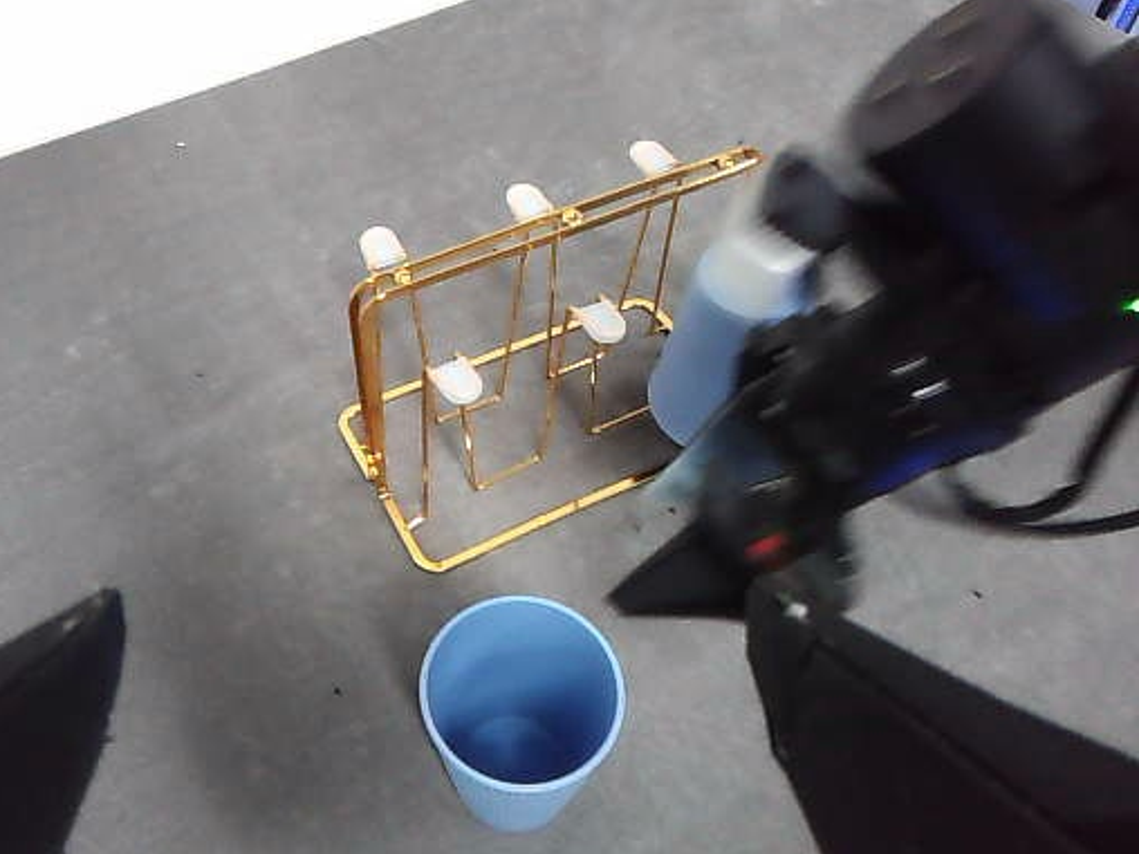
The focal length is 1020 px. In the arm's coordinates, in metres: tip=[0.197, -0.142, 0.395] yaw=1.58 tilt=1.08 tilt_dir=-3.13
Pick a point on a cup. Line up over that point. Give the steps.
Cup: at (525, 707)
Spot straight below the gripper: below the picture
Error right in the picture ≈ 0.039 m
Error up in the picture ≈ 0.153 m
Picture right, in the arm's axes = (cos(yaw), sin(yaw)) = (cos(1.58), sin(1.58)) = (-0.009, 1.000)
Picture up, in the arm's axes = (-sin(yaw), cos(yaw)) = (-1.000, -0.009)
Move = error right × picture right + error up × picture up = 0.039 × (-0.009, 1.000) + 0.153 × (-1.000, -0.009) = (-0.153, 0.038) m
Target = tip + move = (0.197, -0.142) + (-0.153, 0.038) = (0.044, -0.104) m
Distance to move = √((-0.153)² + 0.038²) = 0.158 m
Lined up to begin with (within 0.02 m)? 0.158 ≥ 0.02, so no
